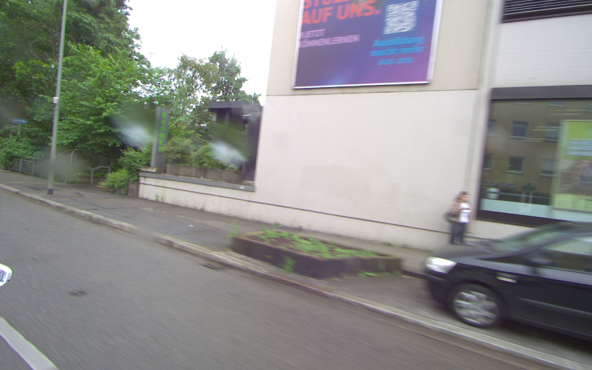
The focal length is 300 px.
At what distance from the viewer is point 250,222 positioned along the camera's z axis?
10186mm

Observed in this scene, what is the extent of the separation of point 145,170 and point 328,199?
332 inches

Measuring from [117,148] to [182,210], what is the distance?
9.53 meters

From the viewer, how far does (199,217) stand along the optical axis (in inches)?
397

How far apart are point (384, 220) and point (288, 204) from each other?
305 centimetres

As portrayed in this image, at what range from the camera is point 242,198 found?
1058 cm

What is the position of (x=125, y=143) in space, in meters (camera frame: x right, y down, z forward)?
(-10.38, -2.86, 18.35)

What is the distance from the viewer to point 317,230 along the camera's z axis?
925 cm

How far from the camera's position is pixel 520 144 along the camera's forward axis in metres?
11.8

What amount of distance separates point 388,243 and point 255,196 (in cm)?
456

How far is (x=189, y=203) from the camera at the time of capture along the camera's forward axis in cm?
1173

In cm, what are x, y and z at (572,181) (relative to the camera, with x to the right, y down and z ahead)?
(609, -25, 674)

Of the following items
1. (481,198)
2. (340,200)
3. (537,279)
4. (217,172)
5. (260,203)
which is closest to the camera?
(537,279)

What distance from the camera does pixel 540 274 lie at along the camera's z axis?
11.7 feet

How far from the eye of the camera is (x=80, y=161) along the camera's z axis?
16.9 metres

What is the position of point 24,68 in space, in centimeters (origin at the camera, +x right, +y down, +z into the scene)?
(-1548, -680, 1729)

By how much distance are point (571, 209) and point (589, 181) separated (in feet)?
2.17

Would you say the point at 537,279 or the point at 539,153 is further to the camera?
the point at 539,153

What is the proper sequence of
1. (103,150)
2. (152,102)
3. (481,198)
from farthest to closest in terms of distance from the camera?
(152,102), (103,150), (481,198)

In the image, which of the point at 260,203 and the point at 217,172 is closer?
the point at 260,203

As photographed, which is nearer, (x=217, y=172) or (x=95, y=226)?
(x=95, y=226)

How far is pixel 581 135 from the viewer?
6713 mm

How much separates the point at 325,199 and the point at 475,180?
397cm
